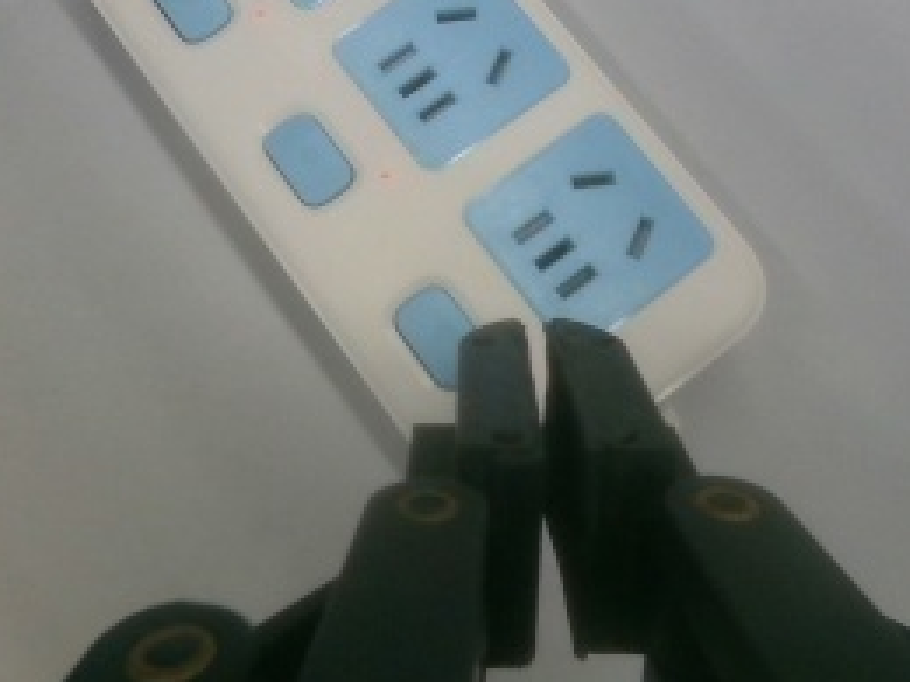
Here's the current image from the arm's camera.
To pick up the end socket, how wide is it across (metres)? 0.034
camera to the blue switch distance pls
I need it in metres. 0.136
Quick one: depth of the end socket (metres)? 0.139
